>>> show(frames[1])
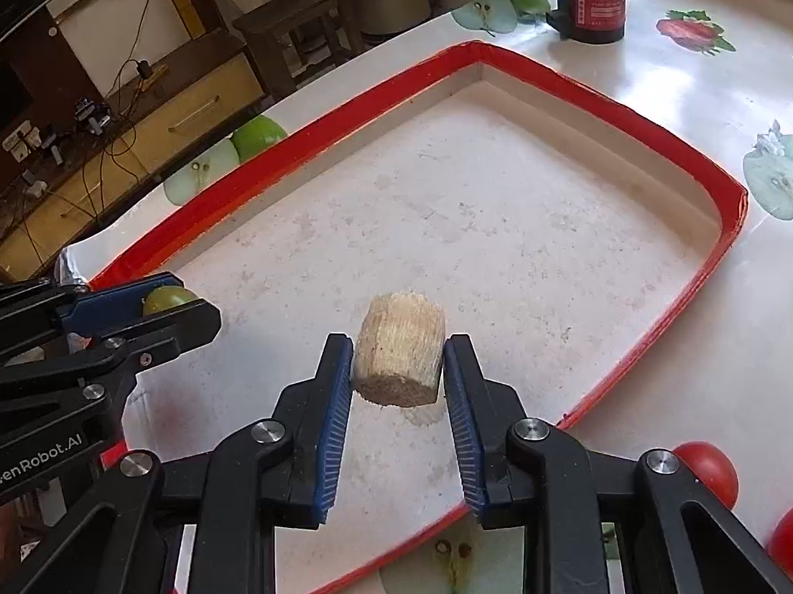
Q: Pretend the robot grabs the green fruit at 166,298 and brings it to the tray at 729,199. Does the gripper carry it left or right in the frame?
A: Right.
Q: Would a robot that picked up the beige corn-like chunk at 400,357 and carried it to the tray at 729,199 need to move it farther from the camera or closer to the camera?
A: Farther.
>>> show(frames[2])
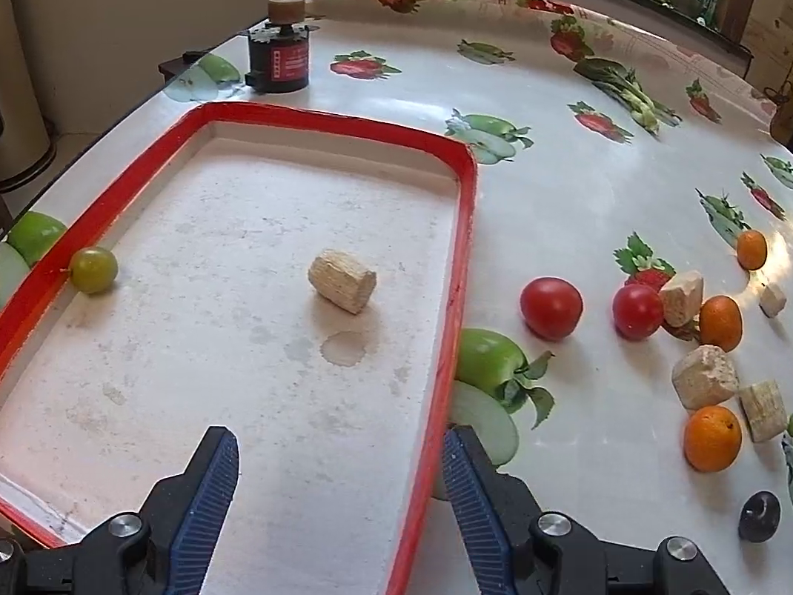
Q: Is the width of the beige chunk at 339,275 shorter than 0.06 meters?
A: Yes.
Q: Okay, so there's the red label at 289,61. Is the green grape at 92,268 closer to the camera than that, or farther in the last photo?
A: Closer.
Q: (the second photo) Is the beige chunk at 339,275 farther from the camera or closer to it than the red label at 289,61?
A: Closer.
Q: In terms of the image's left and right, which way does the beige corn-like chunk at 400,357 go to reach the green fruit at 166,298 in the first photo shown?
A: Left.
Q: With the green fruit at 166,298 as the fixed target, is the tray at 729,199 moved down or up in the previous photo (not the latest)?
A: Down.
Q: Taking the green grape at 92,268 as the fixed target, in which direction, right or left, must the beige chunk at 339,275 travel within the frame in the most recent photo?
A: Left.
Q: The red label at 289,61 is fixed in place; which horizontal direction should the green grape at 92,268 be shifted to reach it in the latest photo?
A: Right.
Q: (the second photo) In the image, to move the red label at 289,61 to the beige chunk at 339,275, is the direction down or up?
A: Down.
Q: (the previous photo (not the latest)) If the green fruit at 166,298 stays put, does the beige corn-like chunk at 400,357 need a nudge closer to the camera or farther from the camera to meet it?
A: Farther.
